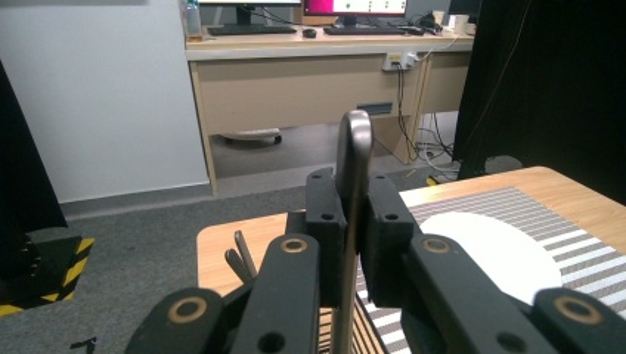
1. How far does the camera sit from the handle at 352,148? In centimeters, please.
Approx. 9 centimeters
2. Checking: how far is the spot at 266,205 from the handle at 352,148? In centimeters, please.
Approx. 152 centimeters
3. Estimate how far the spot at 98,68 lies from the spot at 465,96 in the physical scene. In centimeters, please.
Approx. 159 centimeters
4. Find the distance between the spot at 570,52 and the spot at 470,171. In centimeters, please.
Approx. 67 centimeters
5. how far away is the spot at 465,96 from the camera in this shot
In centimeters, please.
Approx. 154 centimeters
